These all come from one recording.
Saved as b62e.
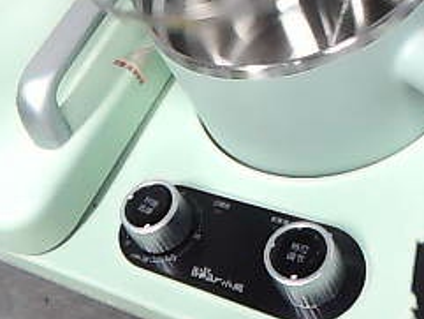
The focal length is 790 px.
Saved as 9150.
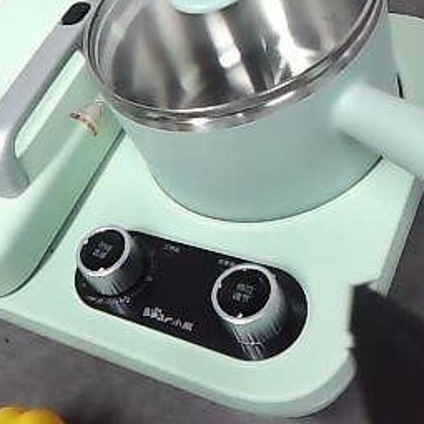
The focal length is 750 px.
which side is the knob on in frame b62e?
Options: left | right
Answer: right
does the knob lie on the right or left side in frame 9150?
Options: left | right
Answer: left
